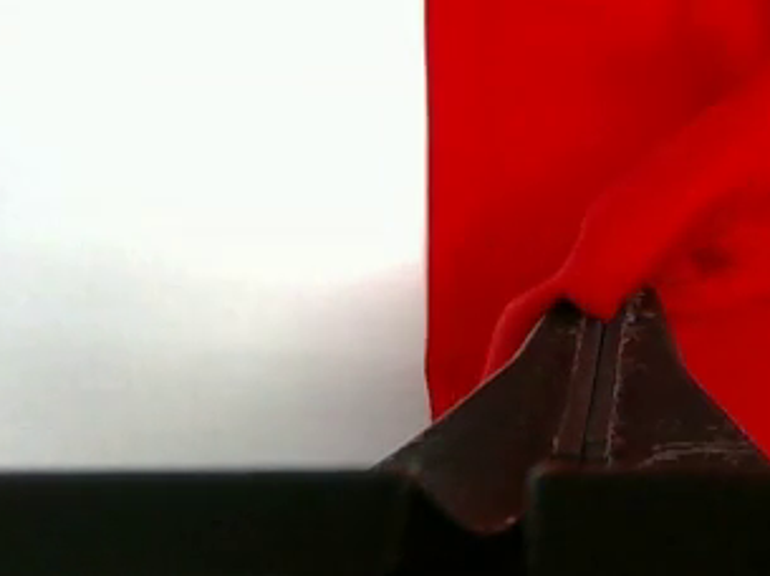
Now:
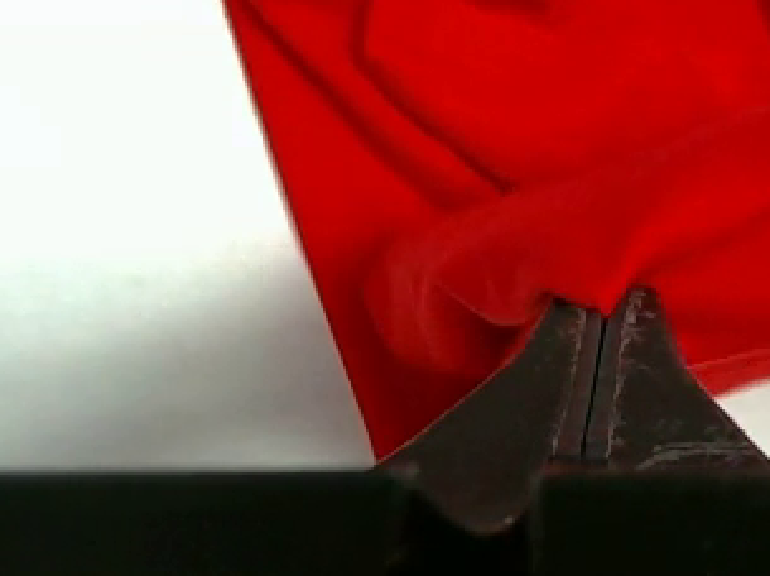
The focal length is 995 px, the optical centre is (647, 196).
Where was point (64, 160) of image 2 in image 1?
[291, 53]
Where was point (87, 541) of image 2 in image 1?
on the gripper
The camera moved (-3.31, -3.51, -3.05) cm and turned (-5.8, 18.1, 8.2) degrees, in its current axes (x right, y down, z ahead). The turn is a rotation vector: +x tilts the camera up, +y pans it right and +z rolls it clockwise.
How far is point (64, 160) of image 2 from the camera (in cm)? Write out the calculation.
Same point in image 1: (291, 53)
Lens distortion: small
Without the rotation = (291, 53) rotated by (5.8, -18.1, -8.2) degrees = (-167, -1)
Shift in x = -167 - 64 = -231 px
Pixels from centre = -167 - 647 = -814 px
Depth = (focal length × move right - pixels from centre × move ahead) / shift = (995 × (-3.31) - (-814) × (-3.05)) / (-231) = (-3293.45 - 2482.7) / (-231) = -5776.15 / (-231) = 25.0 cm
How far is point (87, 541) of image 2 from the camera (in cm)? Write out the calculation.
Same point in image 1: it moves with the camera, so can't triangulate
Estimated depth ≈ 3.4 cm
